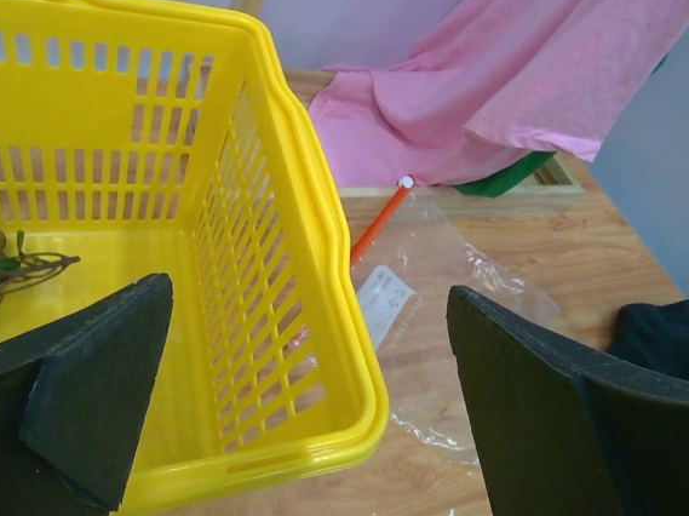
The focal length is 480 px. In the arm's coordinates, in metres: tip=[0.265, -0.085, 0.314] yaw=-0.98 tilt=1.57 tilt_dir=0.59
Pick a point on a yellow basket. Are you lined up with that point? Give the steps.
Yellow basket: pixel (125, 129)
Where the gripper would land, going straight down: (197, 486)
Gap right in the picture ≈ -0.116 m
Gap up in the picture ≈ 0.229 m
Picture right, in the arm's axes = (cos(yaw), sin(yaw)) = (cos(-0.98), sin(-0.98)) = (0.557, -0.830)
Picture up, in the arm's axes = (-sin(yaw), cos(yaw)) = (0.830, 0.557)
Move = gap right × picture right + gap up × picture up = -0.116 × (0.557, -0.830) + 0.229 × (0.830, 0.557) = (0.125, 0.224) m
Goal = tip + move = (0.265, -0.085) + (0.125, 0.224) = (0.390, 0.139) m
Distance to move = √(0.125² + 0.224²) = 0.257 m
Lined up (within 0.02 m)? 0.257 ≥ 0.02, so no
